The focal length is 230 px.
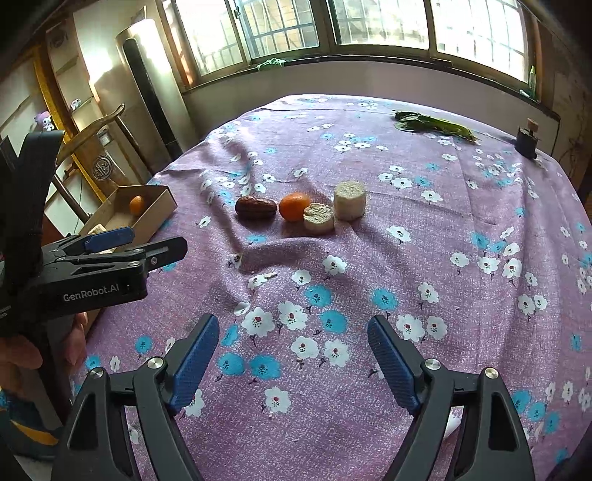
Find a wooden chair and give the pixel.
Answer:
[92, 127]

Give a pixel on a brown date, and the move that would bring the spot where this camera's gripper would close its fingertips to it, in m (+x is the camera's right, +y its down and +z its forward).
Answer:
[255,208], offset (-0.043, -0.089, 0.122)

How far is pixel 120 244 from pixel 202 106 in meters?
2.00

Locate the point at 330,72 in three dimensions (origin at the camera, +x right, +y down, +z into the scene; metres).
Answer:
(0.219, -1.048, 0.974)

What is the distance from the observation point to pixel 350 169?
0.972ft

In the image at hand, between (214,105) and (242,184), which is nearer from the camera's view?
(242,184)

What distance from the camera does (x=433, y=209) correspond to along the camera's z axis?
22.3 centimetres

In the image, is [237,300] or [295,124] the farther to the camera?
[295,124]

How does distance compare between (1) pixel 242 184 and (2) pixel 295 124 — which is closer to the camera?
(1) pixel 242 184

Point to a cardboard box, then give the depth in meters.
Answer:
(158, 210), 0.288 meters

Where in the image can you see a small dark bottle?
(527, 141)

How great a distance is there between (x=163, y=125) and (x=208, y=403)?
2.05 m

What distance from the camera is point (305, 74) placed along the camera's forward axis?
3.444 ft

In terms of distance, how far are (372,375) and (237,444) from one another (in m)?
0.11

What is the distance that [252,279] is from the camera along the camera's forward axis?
0.686ft

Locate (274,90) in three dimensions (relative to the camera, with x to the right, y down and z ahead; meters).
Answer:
(-0.120, -1.110, 1.227)

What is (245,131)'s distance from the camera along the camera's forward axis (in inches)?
19.21

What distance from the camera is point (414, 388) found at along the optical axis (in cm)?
6.2

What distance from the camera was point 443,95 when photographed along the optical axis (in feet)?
2.42

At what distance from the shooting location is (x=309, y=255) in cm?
21.0

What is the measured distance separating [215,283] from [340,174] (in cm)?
21.4
